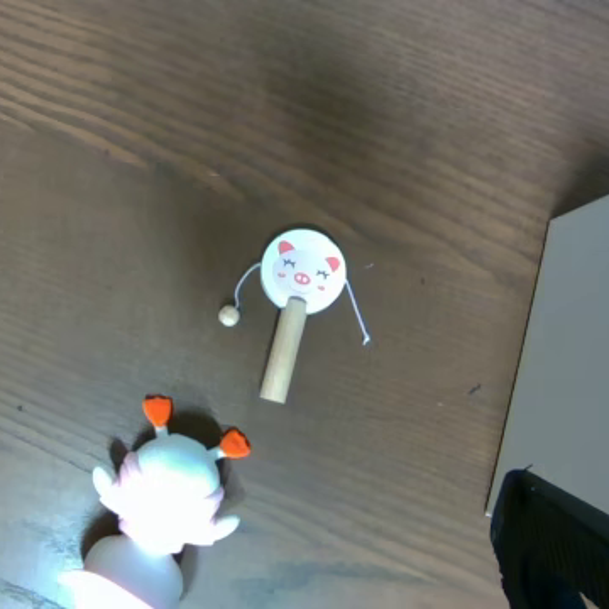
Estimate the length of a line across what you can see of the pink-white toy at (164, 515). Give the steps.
Physical size ≈ 6.8 cm
Edge pixels: (100, 496), (226, 534)
Apparent size = √((226 - 100)² + (534 - 496)²) = 132 px
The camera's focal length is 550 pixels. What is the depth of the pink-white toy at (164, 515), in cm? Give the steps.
Distance = focal length × physical size / apparent size = 550 × 6.8 / 132 = 28.3 cm
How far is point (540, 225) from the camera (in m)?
0.34
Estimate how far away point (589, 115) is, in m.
0.36
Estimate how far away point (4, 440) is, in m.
0.31
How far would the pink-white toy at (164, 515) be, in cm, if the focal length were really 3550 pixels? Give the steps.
Distance = focal length × physical size / apparent size = 3550 × 6.8 / 132 = 182.9 cm
